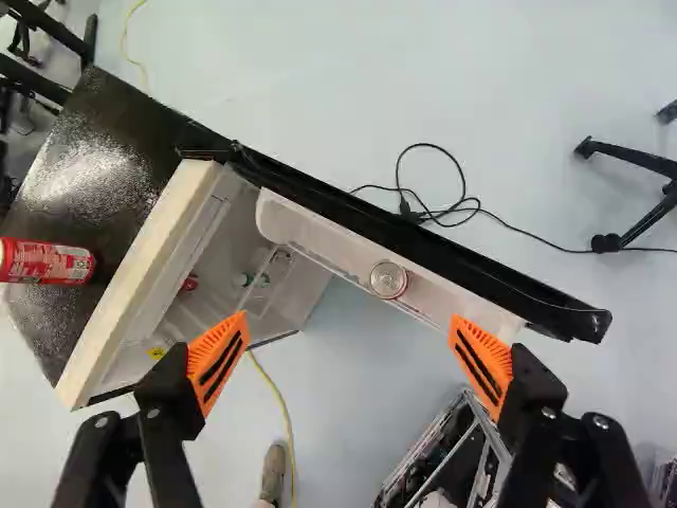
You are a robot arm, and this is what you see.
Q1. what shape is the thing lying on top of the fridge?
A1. Cylindrical

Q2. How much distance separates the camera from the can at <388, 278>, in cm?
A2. 35 centimeters

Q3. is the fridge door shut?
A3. No, the door is wide open.

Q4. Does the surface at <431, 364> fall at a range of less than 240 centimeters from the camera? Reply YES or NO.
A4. YES

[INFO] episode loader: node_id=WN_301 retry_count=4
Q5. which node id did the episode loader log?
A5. The logged node id is WN_301.

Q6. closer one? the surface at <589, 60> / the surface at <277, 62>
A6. The surface at <589, 60>

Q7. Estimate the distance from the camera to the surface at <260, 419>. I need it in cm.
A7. 111 centimeters

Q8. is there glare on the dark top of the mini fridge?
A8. Yes, a bright patch

